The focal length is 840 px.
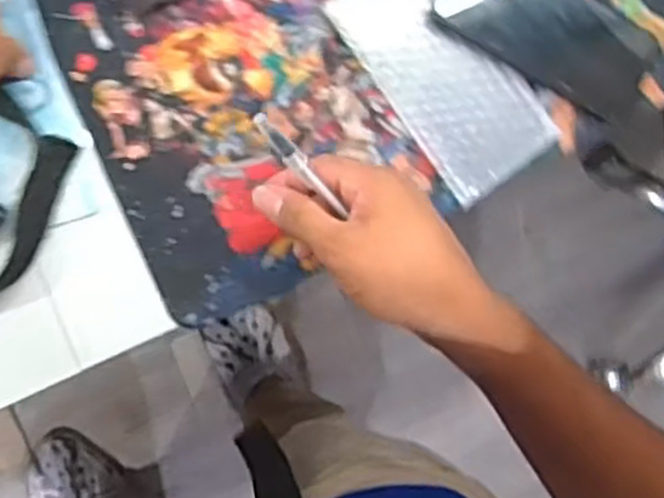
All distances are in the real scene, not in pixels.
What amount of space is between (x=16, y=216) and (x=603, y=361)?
1091 millimetres

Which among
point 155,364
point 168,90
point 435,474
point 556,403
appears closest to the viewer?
point 556,403

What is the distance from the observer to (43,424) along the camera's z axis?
1.287 metres

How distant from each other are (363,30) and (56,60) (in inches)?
8.23

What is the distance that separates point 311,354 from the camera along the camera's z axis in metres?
1.356

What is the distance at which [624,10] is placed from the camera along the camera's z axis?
598 millimetres

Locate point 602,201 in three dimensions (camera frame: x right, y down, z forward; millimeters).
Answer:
(432, -79, 1348)

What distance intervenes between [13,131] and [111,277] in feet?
0.378

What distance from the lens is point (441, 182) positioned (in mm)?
586

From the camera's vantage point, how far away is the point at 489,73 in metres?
0.582

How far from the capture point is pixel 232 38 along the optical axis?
56.8 centimetres

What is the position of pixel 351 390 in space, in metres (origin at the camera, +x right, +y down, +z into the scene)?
(0.030, 0.215, 1.338)

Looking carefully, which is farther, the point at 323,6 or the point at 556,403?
the point at 323,6

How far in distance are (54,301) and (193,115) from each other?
0.152 m

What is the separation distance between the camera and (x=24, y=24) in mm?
542

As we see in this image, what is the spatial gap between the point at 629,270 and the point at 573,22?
875 millimetres

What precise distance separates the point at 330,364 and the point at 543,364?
92.8 cm

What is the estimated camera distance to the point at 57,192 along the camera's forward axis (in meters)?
0.553

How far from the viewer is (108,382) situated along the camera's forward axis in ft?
4.251

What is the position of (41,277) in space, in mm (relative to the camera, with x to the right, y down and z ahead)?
(-190, 18, 557)

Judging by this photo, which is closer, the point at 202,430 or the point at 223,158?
the point at 223,158

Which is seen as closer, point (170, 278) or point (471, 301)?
point (471, 301)

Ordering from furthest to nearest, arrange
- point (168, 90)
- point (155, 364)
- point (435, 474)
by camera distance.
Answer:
point (155, 364), point (435, 474), point (168, 90)
